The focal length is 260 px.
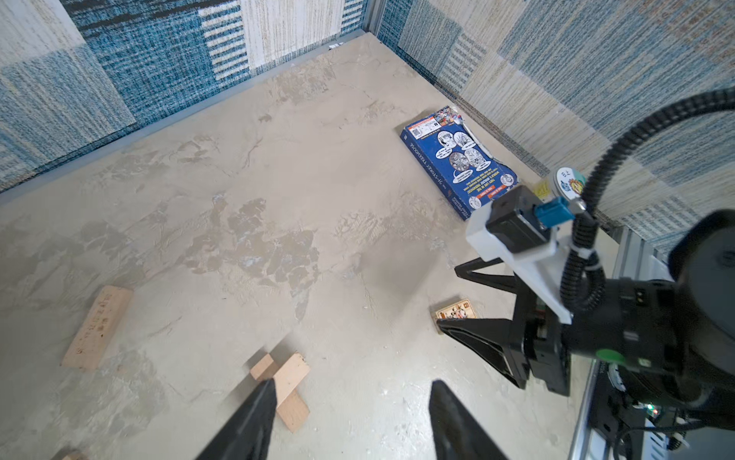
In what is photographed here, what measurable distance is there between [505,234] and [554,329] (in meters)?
0.076

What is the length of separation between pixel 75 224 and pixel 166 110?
207 mm

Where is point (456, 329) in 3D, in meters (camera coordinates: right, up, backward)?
(0.100, -0.096, -0.247)

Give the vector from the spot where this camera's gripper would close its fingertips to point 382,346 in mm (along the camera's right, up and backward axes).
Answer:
(39, -102, -243)

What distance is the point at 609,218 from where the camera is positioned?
566 millimetres

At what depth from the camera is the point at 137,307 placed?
29.3cm

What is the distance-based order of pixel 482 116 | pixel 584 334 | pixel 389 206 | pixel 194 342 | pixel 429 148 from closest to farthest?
pixel 584 334, pixel 194 342, pixel 389 206, pixel 429 148, pixel 482 116

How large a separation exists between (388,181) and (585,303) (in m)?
0.315

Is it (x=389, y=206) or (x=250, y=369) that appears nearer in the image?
(x=250, y=369)

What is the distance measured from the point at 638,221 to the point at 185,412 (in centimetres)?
83.9

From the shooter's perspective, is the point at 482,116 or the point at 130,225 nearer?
the point at 130,225

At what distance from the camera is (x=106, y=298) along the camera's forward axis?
0.278 m

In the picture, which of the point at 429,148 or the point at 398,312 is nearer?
the point at 398,312

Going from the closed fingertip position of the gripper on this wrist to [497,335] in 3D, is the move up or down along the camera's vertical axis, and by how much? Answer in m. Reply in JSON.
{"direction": "down", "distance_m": 0.033}

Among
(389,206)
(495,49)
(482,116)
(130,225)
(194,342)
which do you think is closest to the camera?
(194,342)

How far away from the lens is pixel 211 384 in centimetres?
28.1

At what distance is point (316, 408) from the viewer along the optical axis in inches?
11.58

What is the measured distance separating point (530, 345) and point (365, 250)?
0.761 ft

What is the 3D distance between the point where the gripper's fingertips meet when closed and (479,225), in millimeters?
137

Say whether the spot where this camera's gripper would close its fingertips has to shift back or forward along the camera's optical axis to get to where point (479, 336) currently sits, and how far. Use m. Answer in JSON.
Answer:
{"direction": "forward", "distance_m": 0.123}

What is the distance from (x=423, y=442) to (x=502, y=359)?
156mm

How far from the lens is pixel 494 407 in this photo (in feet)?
1.112

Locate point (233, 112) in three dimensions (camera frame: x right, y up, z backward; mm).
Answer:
(-201, 172, -436)

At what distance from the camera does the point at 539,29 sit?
468mm

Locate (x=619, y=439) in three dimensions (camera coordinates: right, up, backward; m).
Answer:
(0.363, -0.276, -0.351)

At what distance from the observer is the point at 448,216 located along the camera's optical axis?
452 millimetres

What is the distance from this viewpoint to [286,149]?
1.413 feet
